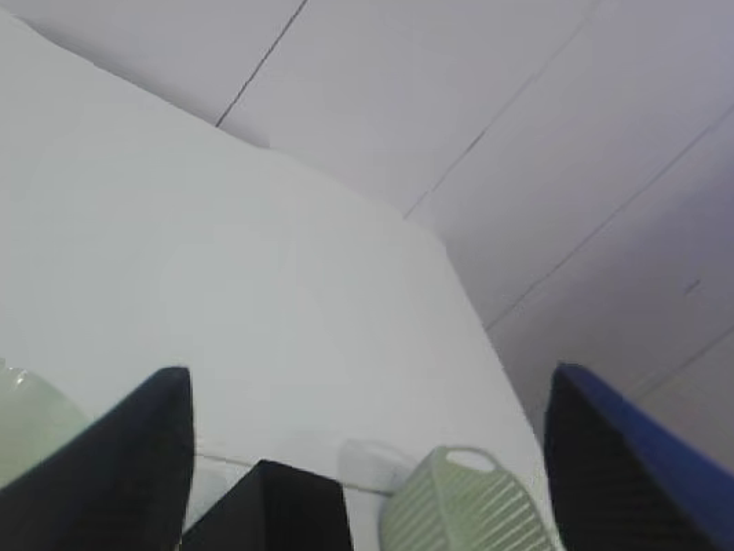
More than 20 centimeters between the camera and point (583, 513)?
No.

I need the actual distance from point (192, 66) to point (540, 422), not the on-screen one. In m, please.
1.405 meters.

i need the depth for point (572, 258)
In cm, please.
148.0 centimeters.

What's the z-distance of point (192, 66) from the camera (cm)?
97.3 centimeters.

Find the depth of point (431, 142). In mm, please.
1172 millimeters.

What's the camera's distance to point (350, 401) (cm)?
77.7 centimeters.

